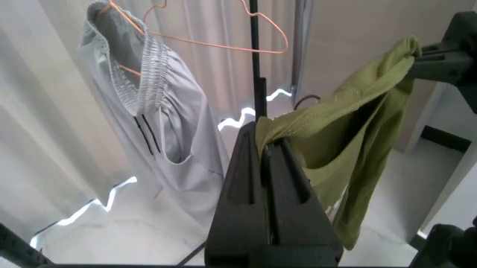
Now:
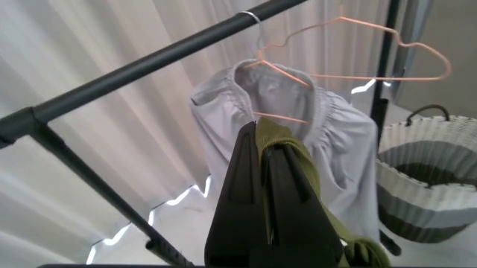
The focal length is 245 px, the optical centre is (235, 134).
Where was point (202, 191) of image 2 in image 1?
[104, 205]
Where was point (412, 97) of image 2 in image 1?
[307, 103]
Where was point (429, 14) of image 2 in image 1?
[310, 32]
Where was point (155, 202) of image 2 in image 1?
[40, 223]
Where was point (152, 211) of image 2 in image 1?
[35, 237]
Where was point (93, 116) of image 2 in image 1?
out of view
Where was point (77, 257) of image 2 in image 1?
out of view
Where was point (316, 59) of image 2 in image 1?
[221, 65]
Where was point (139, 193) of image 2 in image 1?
[14, 212]
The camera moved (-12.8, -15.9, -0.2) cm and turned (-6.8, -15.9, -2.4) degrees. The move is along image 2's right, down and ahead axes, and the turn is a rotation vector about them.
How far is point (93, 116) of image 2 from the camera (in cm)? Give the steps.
Match in image 1: out of view, so can't triangulate
Depth ~ 102.4 cm
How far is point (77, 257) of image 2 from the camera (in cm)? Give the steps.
Match in image 1: out of view, so can't triangulate
Depth ~ 136.3 cm
